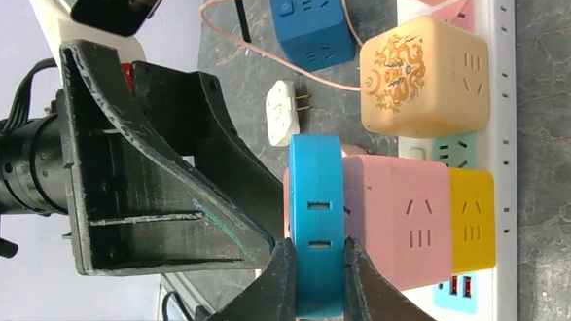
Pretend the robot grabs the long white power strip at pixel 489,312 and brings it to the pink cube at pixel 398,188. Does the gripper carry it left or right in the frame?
left
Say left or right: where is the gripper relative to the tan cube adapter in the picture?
left
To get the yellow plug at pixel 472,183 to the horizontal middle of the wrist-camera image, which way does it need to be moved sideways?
left
